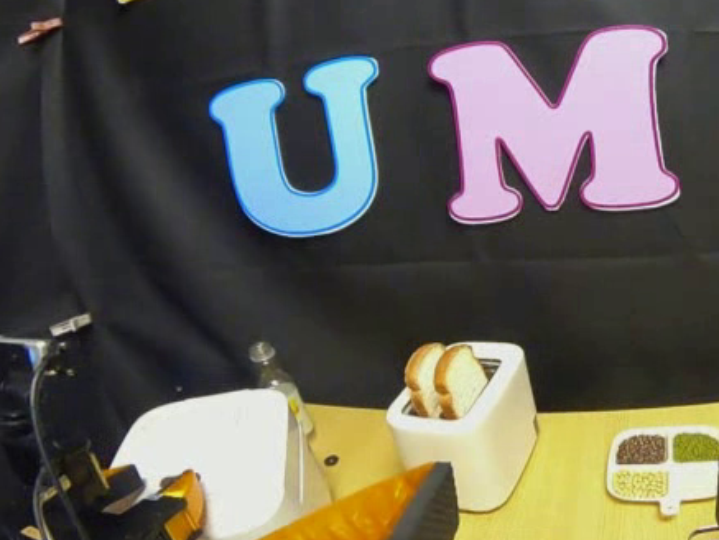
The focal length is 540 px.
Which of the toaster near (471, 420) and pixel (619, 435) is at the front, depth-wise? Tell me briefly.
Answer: That's the toaster near (471, 420).
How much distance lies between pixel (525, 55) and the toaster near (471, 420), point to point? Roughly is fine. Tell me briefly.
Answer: They're about 58cm apart.
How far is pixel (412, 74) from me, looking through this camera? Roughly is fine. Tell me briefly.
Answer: 78cm or so.
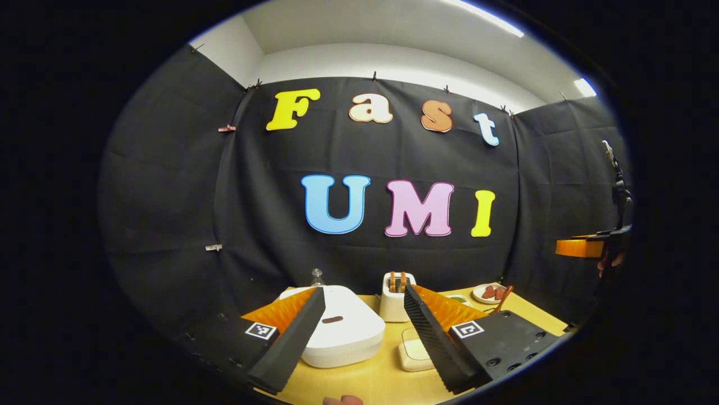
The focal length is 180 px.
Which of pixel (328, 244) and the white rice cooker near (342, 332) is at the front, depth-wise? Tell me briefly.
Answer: That's the white rice cooker near (342, 332).
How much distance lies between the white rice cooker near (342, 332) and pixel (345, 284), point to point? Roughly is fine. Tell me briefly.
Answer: They're about 54cm apart.
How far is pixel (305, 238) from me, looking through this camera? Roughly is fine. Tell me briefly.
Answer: 83cm or so.
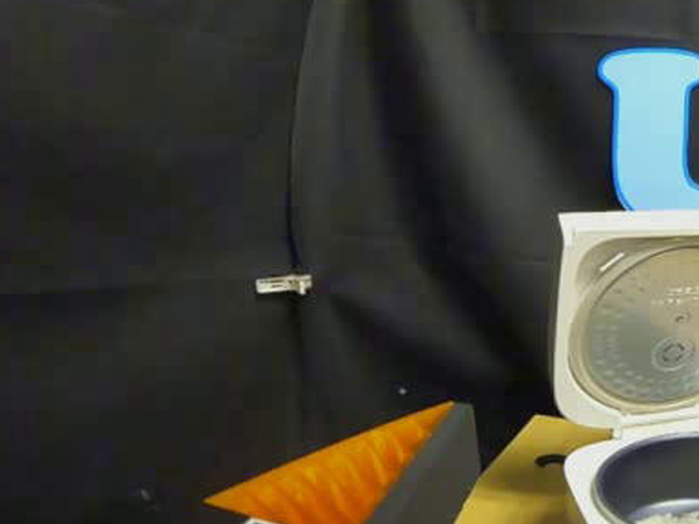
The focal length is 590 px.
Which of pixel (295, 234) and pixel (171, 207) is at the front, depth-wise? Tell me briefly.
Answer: That's pixel (171, 207).
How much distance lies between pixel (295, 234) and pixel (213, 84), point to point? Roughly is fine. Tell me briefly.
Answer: They're about 31cm apart.
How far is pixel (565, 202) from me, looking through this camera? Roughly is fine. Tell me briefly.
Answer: 80cm or so.
